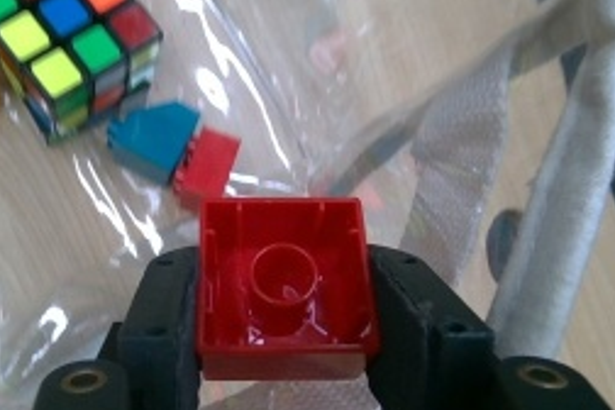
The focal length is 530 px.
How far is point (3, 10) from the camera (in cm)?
20.0
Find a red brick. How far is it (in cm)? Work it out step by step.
Pixel: (281, 286)
Endpoints: (289, 198), (289, 379)
Size in the image = 379 - 198 = 181 px
Actual size ≈ 3.6 cm
Depth = focal length * actual size / size in the image = 530 * 3.6 / 181 = 10.5 cm
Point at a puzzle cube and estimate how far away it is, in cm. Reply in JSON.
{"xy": [64, 37], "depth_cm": 20.4}
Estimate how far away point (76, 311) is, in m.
0.251
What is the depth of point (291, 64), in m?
0.289
